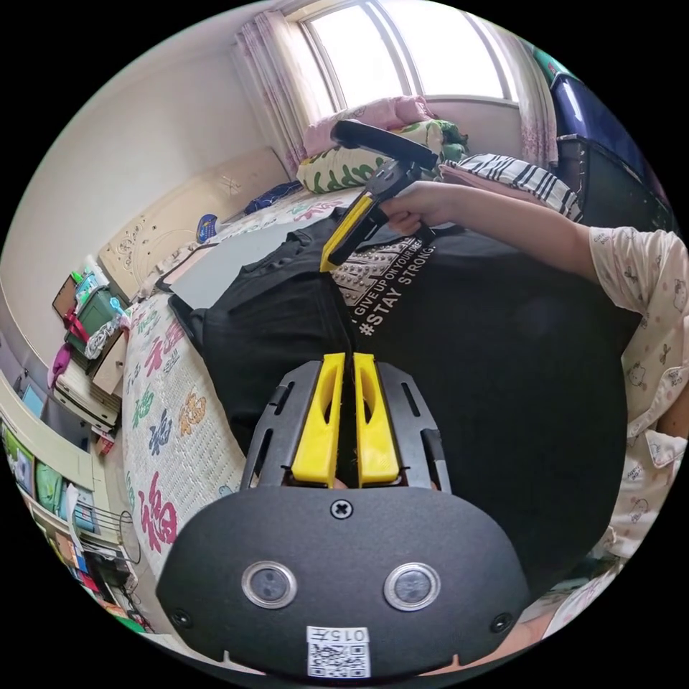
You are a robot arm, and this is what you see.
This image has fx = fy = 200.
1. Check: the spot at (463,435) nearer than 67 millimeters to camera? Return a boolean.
false
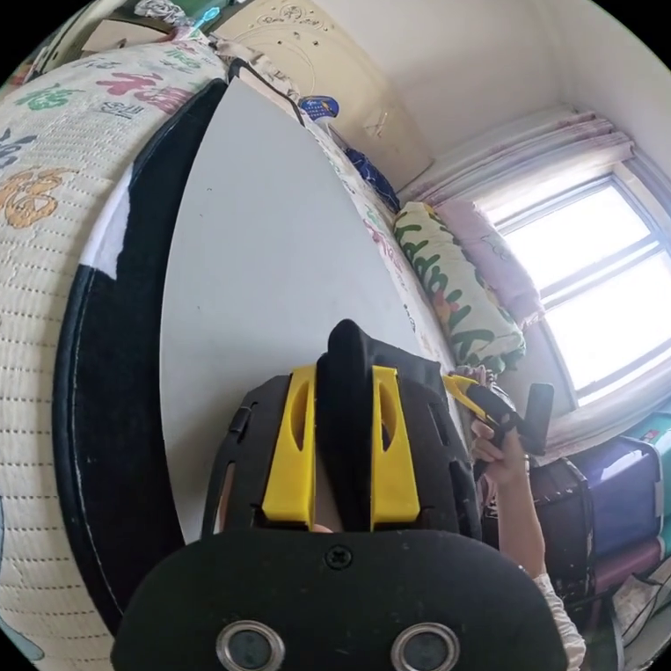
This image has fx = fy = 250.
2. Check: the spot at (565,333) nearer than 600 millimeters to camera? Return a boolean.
false
